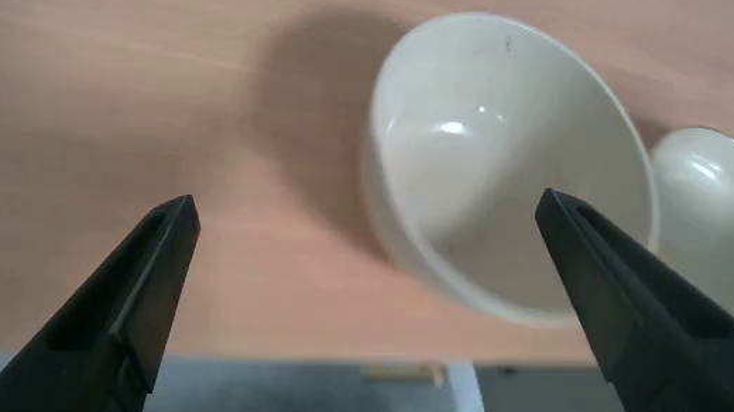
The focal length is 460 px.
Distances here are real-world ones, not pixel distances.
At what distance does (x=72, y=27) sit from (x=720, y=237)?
0.352m

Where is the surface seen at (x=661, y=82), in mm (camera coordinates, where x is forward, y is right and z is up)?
(327, 198, 83)

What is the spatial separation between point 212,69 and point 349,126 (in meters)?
0.062

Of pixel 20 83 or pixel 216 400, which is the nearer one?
pixel 20 83

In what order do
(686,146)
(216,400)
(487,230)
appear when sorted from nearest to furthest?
(487,230), (686,146), (216,400)

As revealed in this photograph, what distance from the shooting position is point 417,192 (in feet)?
0.708

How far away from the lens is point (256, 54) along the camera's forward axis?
0.646 feet

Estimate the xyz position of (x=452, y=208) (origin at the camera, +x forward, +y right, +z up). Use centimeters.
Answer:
(21.8, 3.9, -0.1)

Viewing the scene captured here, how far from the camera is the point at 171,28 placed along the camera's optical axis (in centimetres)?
18.4

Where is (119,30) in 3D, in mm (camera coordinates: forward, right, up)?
(174, -95, 68)

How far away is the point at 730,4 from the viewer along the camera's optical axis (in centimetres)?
43.1

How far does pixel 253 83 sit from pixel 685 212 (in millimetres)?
258

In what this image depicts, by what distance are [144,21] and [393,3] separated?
12.2 centimetres

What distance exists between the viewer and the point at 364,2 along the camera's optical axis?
0.764ft

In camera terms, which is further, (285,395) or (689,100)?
(285,395)

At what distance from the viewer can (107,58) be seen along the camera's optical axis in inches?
6.63

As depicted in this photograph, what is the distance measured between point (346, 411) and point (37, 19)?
88.6 cm

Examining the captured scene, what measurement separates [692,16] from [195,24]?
391mm

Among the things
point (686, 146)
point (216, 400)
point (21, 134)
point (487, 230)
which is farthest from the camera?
point (216, 400)

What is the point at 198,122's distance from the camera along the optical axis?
0.585ft

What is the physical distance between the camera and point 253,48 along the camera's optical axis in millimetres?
198

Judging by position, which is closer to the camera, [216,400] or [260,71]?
[260,71]

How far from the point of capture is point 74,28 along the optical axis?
0.167 meters
